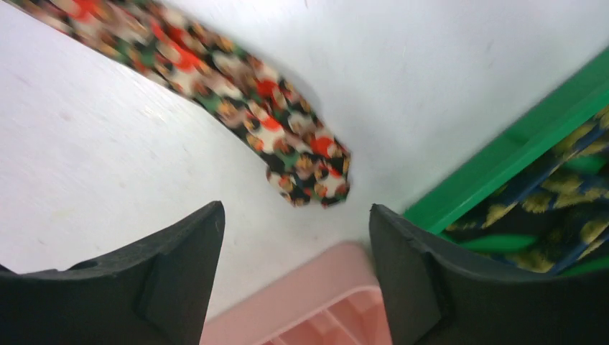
What's the distance from my viewpoint to the surface at (138, 322), in centimeters? No need to be exact. Don't use digits.
seven centimetres
Find the distance between the surface at (569, 273) and the camera. Give it in centimeters. No need to be exact. Don't use digits.
thirty-six centimetres
dist the surface at (492, 202) to the surface at (569, 273), in centimeters? No need to be exact. Don't use digits.
seventeen centimetres
How far is it from the surface at (138, 322) over to the surface at (25, 23), in centimeters? No need to be exact. Don't use digits.
thirty-one centimetres
What's the range from the camera to the surface at (492, 202), in centimeters? No need to be exact. Don't use digits.
twenty-nine centimetres
